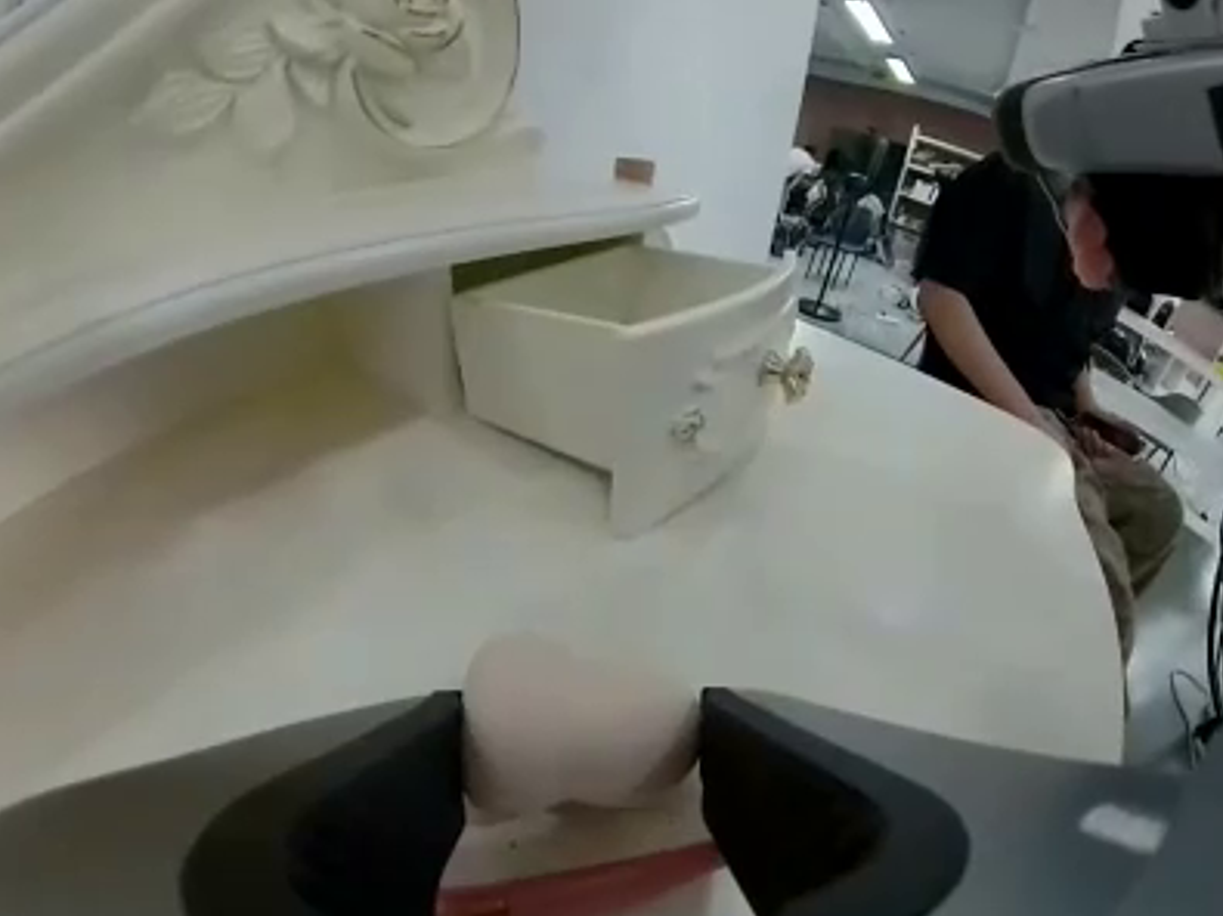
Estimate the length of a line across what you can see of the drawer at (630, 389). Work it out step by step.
Physical span ≈ 13.2 cm
Edges: (477, 415), (783, 364)
Span in the image = √((783 - 477)² + (415 - 364)²) = 310 px
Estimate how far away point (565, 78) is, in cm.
30.4
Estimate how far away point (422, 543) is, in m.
0.159
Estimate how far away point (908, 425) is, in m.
0.251
